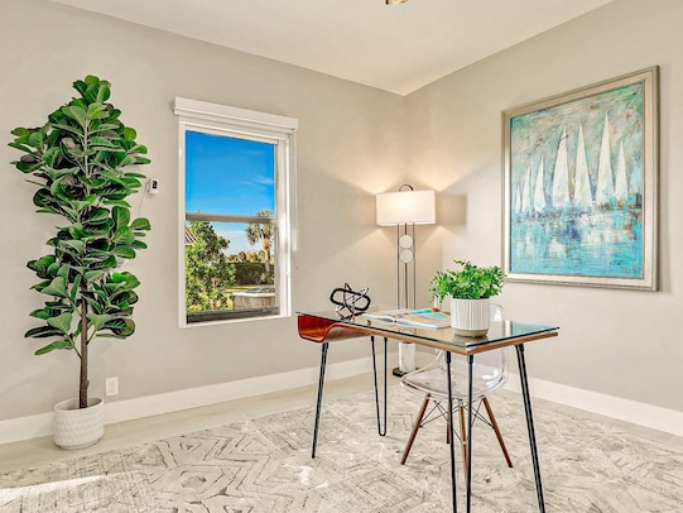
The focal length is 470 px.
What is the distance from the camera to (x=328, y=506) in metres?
2.05

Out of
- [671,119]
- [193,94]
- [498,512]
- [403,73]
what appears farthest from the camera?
[403,73]

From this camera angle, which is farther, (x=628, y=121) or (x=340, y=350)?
(x=340, y=350)

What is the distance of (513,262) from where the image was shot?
3.78 meters

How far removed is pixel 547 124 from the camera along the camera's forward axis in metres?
3.52

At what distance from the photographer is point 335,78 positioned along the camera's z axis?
4.25 meters

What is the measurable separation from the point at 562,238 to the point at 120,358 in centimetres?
321

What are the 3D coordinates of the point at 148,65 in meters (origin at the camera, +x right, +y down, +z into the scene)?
(-1.36, -1.35, 3.28)

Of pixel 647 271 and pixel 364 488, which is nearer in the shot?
pixel 364 488

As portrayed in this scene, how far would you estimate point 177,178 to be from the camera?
3.38 metres

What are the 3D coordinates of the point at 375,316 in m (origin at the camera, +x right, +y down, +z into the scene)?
(0.16, 0.29, 2.30)

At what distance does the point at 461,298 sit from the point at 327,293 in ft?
7.81

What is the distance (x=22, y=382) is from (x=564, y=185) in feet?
12.5

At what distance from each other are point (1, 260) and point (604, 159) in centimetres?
386

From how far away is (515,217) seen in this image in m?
3.74

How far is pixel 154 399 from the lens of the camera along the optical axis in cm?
326

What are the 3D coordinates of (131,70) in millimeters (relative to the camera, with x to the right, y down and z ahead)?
(-1449, -1286, 3212)

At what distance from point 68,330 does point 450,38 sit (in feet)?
10.9

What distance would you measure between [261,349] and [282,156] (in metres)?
1.62

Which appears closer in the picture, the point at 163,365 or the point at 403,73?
the point at 163,365

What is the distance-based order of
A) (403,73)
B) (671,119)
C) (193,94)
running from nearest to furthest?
(671,119), (193,94), (403,73)

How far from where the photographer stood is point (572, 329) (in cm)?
343

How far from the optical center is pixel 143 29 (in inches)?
128
